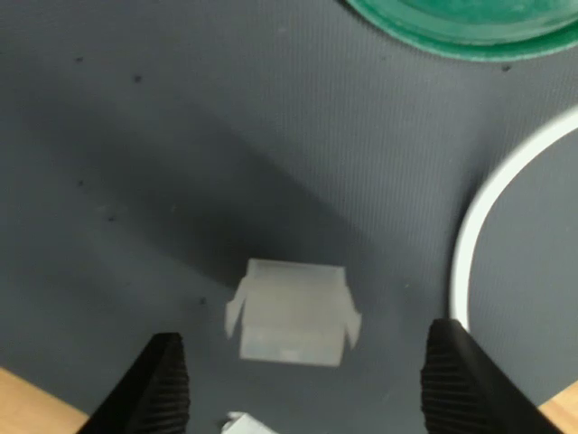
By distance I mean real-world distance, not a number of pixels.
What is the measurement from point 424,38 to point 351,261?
57mm

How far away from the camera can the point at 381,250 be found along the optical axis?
13.9 cm

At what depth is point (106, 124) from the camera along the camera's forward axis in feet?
0.418

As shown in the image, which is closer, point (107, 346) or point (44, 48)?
point (44, 48)

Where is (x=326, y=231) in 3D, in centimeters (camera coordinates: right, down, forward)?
(0.9, 0.4, 13.7)

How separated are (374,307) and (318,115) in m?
0.055

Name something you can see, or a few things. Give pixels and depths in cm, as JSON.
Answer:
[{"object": "white terminal", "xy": [293, 312], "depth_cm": 12.4}]

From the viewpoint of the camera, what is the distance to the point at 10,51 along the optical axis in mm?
121

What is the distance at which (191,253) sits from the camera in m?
0.142

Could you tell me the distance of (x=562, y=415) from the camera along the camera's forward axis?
0.160 metres

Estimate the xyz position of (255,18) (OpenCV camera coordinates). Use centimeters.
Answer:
(-0.7, -4.1, 11.5)

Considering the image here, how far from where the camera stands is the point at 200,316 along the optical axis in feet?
0.494

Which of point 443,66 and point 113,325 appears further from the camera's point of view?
point 113,325

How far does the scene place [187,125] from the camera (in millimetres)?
126

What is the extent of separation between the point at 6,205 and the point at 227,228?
2.16 inches

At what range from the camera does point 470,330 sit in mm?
149
